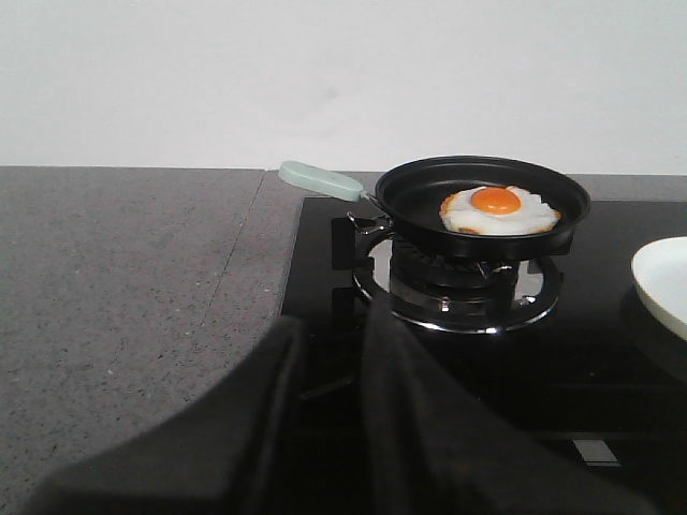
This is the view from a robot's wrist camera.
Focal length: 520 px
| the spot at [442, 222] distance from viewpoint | 440 mm |
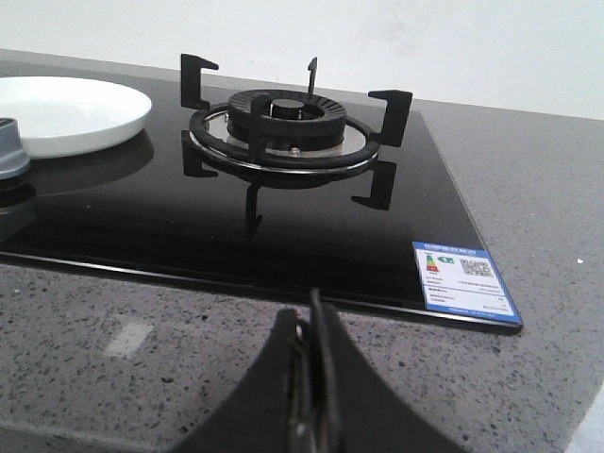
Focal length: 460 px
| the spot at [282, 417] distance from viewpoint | 67 mm |
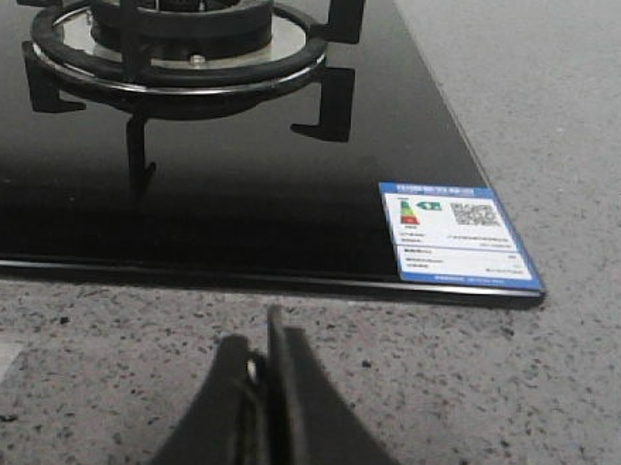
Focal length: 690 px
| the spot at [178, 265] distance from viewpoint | 230 mm |
